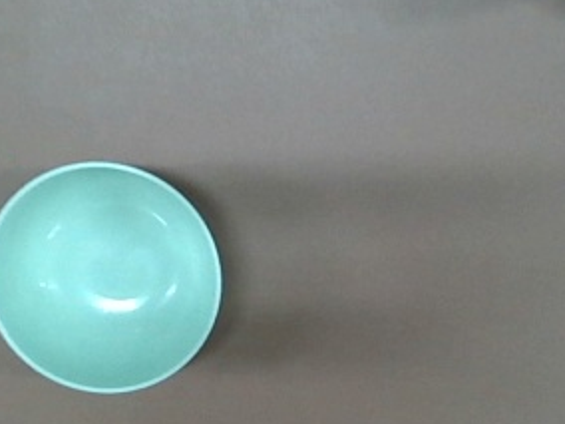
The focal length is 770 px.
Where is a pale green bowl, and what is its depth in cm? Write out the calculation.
Location: (100, 259)
Opposite edges: (17, 193), (186, 361)
Span in pixels = √((186 − 17)² + (361 − 193)²) = 238 px
Actual span ≈ 13.7 cm
Distance = focal length × actual span / span in pixels = 770 × 13.7 / 238 = 44.3 cm
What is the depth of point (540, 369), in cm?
49.0
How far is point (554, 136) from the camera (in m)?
0.458
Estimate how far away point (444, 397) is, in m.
0.497
